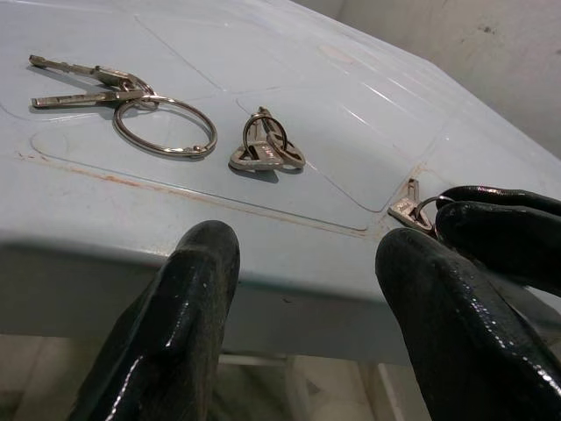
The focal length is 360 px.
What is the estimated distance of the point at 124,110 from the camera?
0.148m

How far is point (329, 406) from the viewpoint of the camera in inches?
34.02

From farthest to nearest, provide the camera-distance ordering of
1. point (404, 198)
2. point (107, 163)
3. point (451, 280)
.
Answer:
1. point (404, 198)
2. point (107, 163)
3. point (451, 280)

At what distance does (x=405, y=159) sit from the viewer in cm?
24.3

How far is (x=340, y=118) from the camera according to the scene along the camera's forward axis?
0.255 meters

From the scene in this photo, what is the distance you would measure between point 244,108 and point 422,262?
0.487ft

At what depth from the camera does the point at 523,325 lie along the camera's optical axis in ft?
0.197

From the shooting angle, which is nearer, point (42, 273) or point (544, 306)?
point (42, 273)

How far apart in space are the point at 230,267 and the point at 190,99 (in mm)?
119

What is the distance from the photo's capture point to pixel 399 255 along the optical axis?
94 millimetres

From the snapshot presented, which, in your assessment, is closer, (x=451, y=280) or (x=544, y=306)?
(x=451, y=280)

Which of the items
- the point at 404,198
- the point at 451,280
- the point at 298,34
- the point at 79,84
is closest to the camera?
the point at 451,280

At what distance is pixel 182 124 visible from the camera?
15.9cm

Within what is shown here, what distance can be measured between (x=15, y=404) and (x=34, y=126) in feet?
3.031

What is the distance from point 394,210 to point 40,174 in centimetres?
14.4

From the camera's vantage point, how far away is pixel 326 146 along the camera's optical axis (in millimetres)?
205

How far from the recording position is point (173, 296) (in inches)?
2.53

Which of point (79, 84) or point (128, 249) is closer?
point (128, 249)

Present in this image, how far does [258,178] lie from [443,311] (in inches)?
3.94

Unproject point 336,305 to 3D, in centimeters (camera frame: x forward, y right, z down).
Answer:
(12.0, 1.7, 3.2)

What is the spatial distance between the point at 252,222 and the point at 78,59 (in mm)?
124

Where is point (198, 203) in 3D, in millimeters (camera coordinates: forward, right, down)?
(124, -31, -2)

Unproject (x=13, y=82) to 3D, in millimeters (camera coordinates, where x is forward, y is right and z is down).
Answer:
(135, -105, -49)
